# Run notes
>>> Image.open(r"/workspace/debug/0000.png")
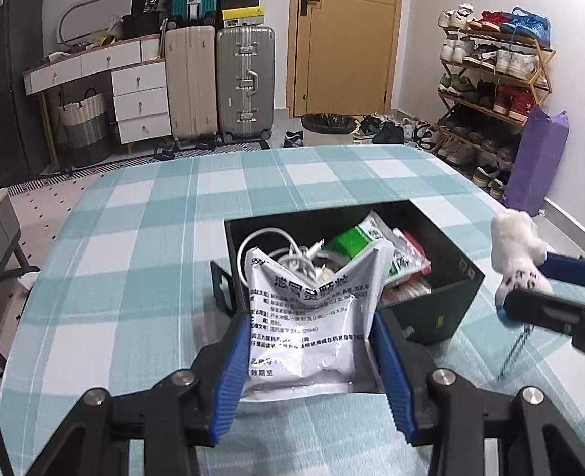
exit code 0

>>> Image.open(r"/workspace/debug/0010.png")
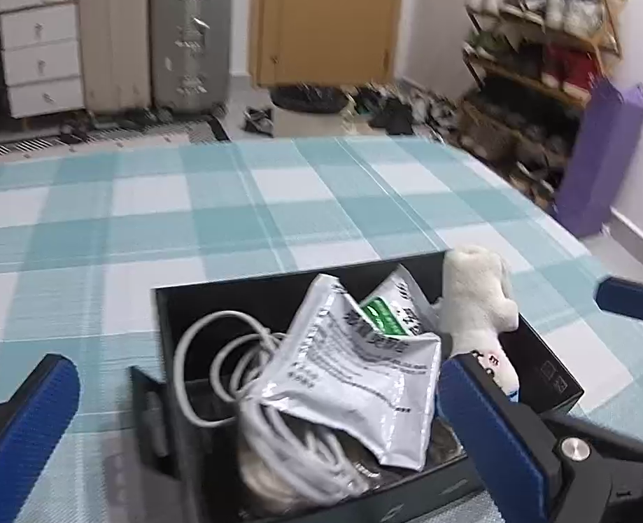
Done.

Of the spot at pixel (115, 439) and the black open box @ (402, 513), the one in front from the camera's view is the black open box @ (402, 513).
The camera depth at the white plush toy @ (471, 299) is 188 millimetres.
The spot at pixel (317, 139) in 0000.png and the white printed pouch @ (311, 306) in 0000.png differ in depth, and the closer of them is the white printed pouch @ (311, 306) in 0000.png.
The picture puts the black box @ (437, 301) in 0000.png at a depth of 191 millimetres.
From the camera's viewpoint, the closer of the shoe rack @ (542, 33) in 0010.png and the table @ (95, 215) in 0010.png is the table.
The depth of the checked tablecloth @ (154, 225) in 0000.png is 371 millimetres.
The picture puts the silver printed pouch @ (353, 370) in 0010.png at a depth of 174 millimetres.
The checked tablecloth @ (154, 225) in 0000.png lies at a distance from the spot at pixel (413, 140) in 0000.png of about 1937 millimetres.
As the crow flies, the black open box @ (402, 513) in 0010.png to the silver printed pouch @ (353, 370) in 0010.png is 70 millimetres.
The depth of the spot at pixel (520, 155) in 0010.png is 1632 millimetres.
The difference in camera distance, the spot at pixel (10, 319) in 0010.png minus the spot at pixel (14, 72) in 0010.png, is -1078 millimetres.
